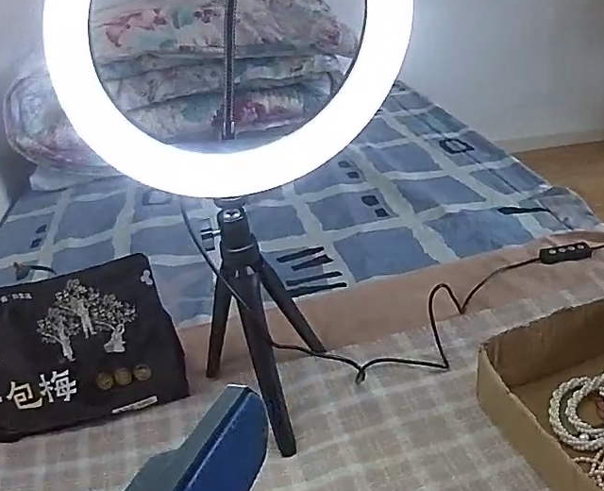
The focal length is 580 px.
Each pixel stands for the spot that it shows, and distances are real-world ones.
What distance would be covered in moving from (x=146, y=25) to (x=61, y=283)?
2.382ft

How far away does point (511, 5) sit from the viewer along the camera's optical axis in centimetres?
163.2

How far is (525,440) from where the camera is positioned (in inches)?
15.85

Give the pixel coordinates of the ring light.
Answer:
[229,14]

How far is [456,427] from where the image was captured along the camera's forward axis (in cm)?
46.9

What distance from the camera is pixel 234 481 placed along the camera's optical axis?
108mm

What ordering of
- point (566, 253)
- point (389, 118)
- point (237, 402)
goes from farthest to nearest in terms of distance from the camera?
point (389, 118) → point (566, 253) → point (237, 402)

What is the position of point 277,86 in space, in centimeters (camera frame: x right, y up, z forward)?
(-5.9, 32.1, 116.9)

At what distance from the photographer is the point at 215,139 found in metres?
0.425

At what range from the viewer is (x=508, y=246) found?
0.730 metres

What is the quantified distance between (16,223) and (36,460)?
683 mm

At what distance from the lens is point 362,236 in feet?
2.687

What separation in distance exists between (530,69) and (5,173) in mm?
1574

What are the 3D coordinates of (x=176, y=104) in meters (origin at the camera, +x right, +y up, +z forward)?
(-0.265, 0.276, 1.139)

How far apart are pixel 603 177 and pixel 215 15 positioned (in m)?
1.265

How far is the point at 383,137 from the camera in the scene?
1.201m

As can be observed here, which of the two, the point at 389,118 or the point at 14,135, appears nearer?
the point at 14,135

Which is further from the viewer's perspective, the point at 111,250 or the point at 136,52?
the point at 136,52
